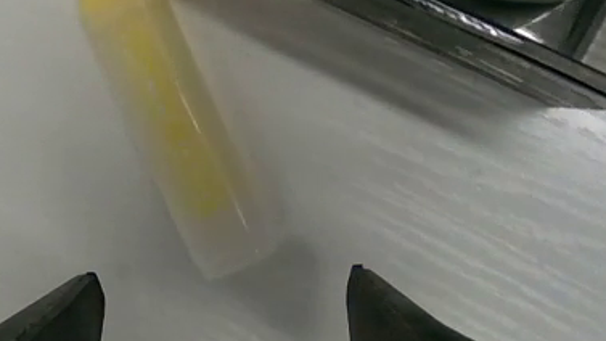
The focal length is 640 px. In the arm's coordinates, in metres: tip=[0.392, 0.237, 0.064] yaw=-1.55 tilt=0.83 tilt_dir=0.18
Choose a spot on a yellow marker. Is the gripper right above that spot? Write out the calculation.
Yellow marker: pixel (204, 177)
Going straight down, the gripper lands at: (246, 264)
Gap right in the picture ~ -0.010 m
Gap up in the picture ~ 0.025 m
Picture right, in the arm's axes = (cos(yaw), sin(yaw)) = (cos(-1.55), sin(-1.55)) = (0.021, -1.000)
Picture up, in the arm's axes = (-sin(yaw), cos(yaw)) = (1.000, 0.021)
Move = gap right * picture right + gap up * picture up = -0.010 * (0.021, -1.000) + 0.025 * (1.000, 0.021) = (0.025, 0.011) m
New position = tip + move = (0.392, 0.237) + (0.025, 0.011) = (0.417, 0.248) m
Distance to move = sqrt(0.025**2 + 0.011**2) = 0.027 m
Lined up (within 0.02 m)? 0.027 >= 0.02, so no
